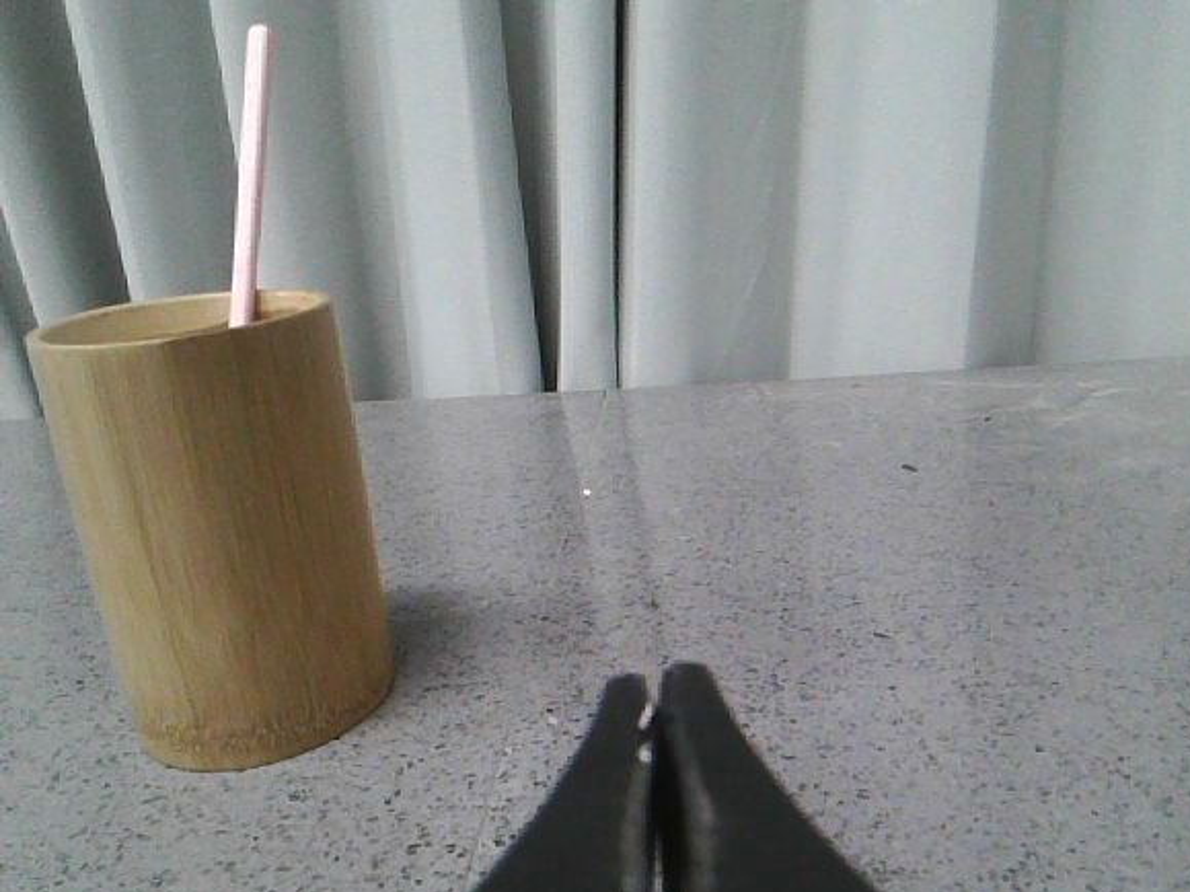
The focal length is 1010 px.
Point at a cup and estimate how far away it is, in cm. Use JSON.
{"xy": [202, 436], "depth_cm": 26.5}
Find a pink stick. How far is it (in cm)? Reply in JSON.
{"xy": [257, 40], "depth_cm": 32.9}
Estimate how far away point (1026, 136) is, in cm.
65.5
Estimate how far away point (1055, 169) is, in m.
0.674
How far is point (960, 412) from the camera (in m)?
0.588
